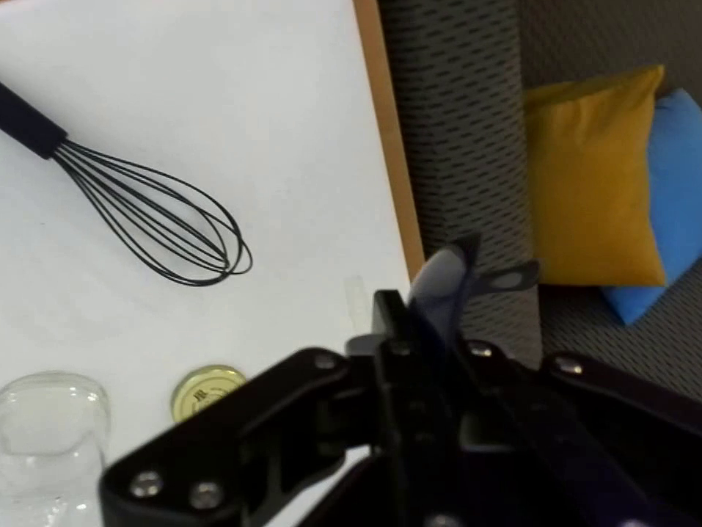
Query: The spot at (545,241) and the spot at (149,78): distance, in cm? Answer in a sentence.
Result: It's about 54.5 cm.
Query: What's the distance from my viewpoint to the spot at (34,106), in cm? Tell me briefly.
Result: 32.5 cm.
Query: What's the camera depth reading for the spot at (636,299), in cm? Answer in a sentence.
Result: That's 81.3 cm.
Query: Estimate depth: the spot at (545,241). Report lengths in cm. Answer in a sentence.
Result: I'd say 72.2 cm.
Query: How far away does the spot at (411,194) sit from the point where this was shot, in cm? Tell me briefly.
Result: Roughly 51.3 cm from the viewpoint.
